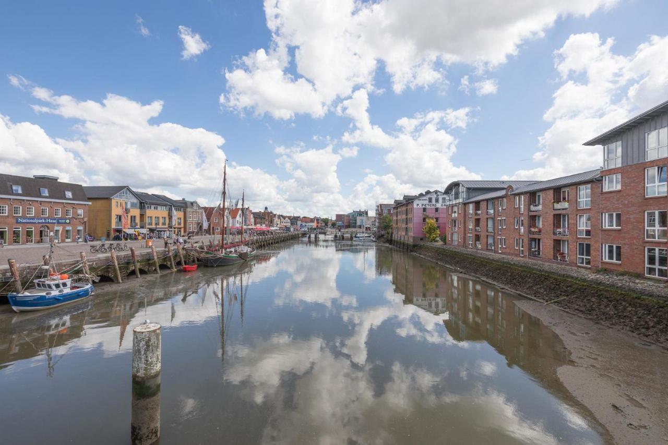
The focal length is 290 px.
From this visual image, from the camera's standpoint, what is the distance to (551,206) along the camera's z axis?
2884 cm

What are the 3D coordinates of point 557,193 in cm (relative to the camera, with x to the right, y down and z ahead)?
(2185, -286, 2883)

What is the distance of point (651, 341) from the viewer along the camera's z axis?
13734 millimetres

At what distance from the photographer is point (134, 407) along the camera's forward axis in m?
6.93

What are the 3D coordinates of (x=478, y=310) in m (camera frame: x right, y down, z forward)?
(10.18, 6.20, 20.69)

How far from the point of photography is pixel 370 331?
16.3m

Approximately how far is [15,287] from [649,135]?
41.6 metres

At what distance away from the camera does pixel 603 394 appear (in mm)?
9812

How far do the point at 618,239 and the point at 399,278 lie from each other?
19002 millimetres

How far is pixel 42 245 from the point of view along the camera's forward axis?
36.6 meters

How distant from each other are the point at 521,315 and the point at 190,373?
62.5 ft

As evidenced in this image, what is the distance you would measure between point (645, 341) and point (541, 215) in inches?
735

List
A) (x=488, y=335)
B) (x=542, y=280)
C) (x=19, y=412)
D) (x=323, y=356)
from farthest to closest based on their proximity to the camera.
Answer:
(x=542, y=280), (x=488, y=335), (x=323, y=356), (x=19, y=412)

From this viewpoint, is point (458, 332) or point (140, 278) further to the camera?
point (140, 278)

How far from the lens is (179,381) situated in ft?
34.6

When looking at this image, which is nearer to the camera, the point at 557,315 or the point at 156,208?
the point at 557,315

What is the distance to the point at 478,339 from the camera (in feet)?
50.5

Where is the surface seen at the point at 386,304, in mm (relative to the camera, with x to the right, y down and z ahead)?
(3988, 6229, 22375)

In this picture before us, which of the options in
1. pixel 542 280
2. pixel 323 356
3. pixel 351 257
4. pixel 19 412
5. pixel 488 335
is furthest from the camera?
pixel 351 257

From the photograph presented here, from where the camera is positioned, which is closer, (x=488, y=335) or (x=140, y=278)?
(x=488, y=335)

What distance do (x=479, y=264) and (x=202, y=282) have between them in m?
31.2

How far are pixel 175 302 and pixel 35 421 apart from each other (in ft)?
44.9

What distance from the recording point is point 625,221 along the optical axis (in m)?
20.0
